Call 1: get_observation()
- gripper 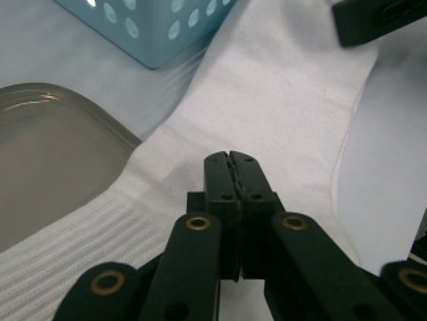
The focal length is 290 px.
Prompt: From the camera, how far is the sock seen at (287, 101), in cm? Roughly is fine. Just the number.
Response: 15

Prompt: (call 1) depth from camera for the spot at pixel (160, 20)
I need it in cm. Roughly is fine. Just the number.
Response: 13

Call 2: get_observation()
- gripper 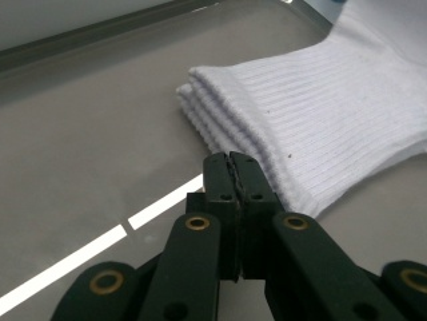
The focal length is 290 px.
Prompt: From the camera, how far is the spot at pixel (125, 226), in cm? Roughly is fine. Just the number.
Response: 10

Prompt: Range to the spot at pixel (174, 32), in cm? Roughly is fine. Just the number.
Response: 16

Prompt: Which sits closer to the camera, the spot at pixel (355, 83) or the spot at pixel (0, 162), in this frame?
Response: spot at pixel (0, 162)

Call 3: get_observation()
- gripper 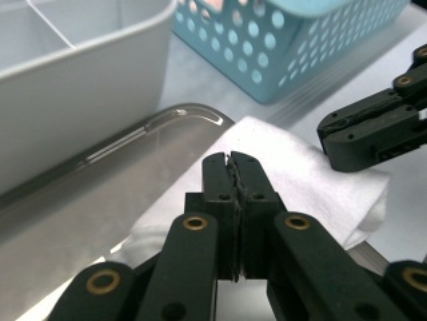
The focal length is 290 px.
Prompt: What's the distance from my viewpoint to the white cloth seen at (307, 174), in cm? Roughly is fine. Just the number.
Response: 15

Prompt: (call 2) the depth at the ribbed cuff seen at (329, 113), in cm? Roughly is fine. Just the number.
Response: 12

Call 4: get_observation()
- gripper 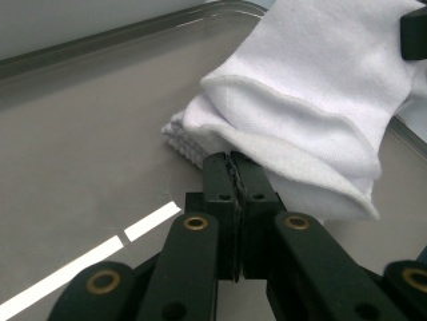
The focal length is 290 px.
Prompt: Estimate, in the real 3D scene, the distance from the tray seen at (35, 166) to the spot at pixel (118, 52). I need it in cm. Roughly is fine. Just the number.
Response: 8

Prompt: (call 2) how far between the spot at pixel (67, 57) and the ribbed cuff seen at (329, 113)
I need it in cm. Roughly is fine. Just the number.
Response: 12

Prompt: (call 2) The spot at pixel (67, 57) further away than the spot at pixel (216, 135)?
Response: Yes

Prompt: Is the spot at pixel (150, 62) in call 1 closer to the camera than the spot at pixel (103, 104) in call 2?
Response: No

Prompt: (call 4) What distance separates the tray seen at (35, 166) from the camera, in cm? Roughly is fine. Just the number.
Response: 12

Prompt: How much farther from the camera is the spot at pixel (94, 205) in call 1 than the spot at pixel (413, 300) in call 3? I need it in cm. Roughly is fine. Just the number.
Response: 7

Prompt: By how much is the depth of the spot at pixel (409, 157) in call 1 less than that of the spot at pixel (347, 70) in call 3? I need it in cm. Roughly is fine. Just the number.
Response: 13

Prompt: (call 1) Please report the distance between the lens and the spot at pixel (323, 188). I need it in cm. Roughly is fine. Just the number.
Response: 13

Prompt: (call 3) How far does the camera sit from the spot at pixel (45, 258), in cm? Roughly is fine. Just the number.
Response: 14

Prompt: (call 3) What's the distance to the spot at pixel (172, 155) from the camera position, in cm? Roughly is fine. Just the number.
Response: 19

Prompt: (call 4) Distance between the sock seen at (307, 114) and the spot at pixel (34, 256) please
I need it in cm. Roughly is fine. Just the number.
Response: 11

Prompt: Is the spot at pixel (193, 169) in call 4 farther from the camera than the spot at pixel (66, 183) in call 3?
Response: No

